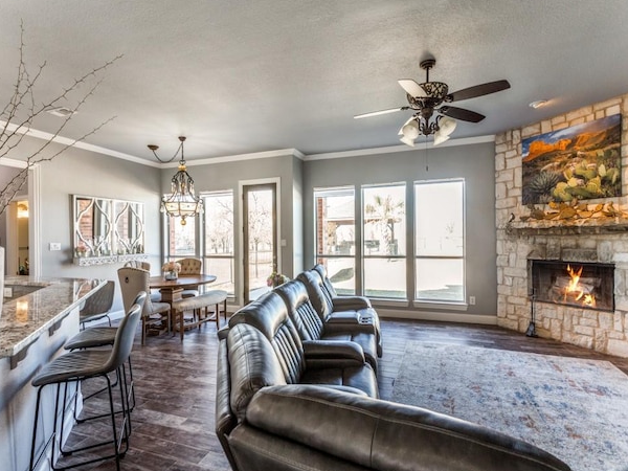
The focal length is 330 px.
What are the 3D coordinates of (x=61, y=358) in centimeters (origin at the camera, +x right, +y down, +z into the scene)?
(-149, 73, 195)

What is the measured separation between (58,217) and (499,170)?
6541mm

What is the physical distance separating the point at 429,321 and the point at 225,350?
174 inches

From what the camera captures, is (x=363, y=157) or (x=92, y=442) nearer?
(x=92, y=442)

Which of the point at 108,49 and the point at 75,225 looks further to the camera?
the point at 75,225

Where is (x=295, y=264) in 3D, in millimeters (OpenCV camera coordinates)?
(-318, 498, 5740)

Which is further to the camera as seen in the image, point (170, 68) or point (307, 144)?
point (307, 144)

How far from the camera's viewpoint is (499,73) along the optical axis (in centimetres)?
306

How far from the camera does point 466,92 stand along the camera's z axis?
2.59 m

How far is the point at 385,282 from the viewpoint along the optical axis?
5.74 meters

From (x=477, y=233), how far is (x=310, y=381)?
4067 mm

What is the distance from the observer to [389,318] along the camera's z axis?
5.55 meters

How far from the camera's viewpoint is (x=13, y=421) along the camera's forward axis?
168 cm

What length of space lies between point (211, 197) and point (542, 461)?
632 centimetres

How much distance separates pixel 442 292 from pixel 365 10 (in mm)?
4423

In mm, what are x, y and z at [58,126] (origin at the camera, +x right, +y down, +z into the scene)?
(-3317, -1417, 4276)

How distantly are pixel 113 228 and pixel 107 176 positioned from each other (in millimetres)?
881

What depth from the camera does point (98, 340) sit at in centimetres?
229

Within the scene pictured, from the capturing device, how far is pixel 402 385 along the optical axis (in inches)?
121

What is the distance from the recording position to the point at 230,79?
310 centimetres

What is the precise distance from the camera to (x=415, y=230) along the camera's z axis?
18.2 ft

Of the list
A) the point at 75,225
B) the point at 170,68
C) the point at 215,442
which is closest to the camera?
the point at 215,442

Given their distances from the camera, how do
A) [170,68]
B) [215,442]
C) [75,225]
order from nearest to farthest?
1. [215,442]
2. [170,68]
3. [75,225]
